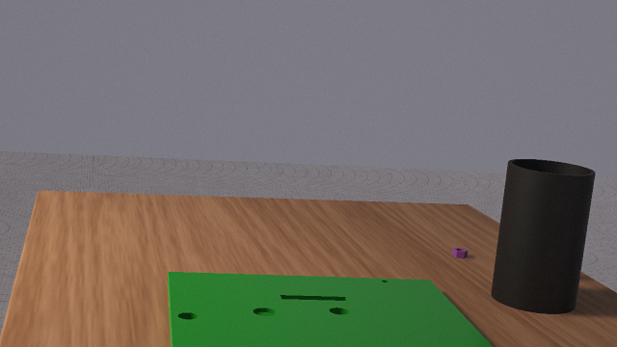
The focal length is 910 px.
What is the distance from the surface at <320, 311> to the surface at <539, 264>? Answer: around 7.5 inches
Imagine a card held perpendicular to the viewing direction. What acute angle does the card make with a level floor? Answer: around 79 degrees
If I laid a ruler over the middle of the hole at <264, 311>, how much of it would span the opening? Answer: around 0.7 inches
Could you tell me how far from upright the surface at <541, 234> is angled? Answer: around 0 degrees
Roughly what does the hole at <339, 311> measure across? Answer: around 0.6 inches
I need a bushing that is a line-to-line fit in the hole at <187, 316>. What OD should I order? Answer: around 0.5 inches
